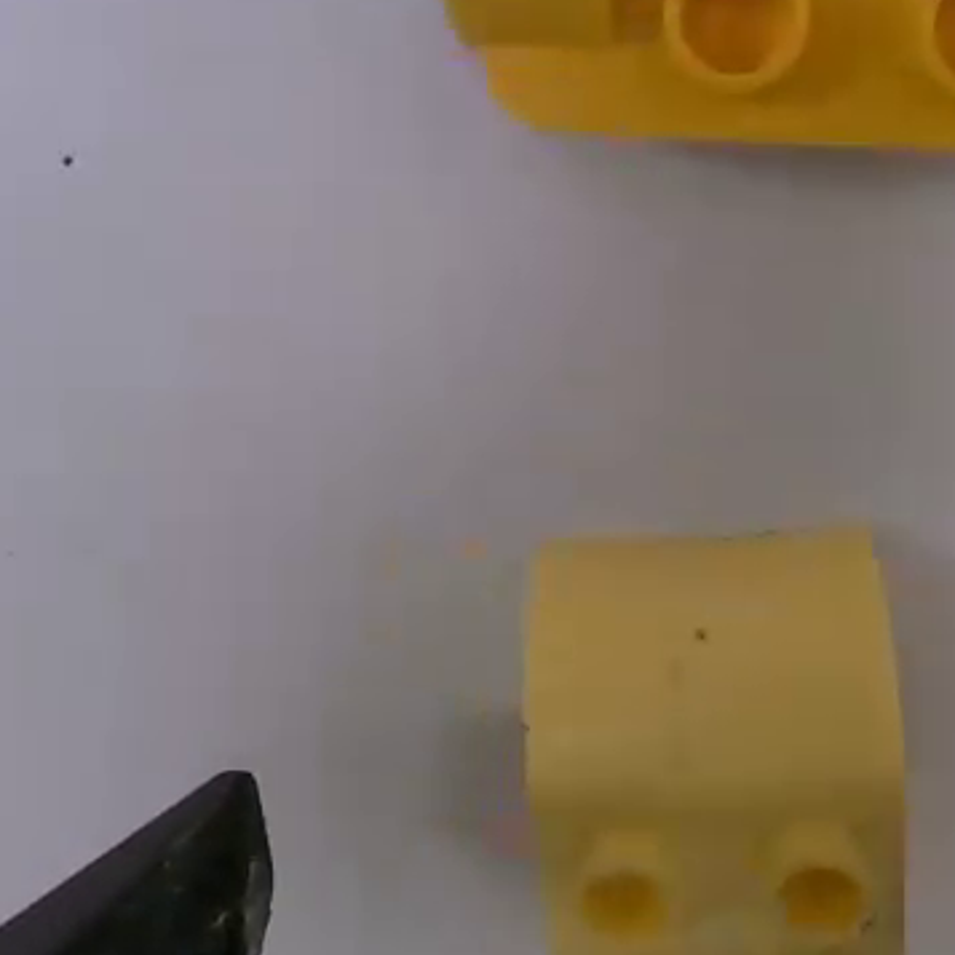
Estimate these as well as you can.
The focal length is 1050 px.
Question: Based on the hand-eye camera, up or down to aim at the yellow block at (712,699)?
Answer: Should be up.

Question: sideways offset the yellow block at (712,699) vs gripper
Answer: 0.7 cm right or so.

